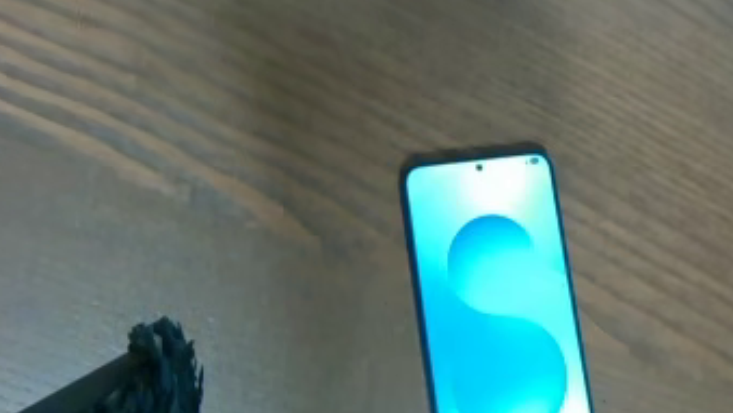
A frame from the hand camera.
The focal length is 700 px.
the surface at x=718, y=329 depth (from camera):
13.8in
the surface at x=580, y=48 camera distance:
13.9in
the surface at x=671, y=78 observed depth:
14.3in
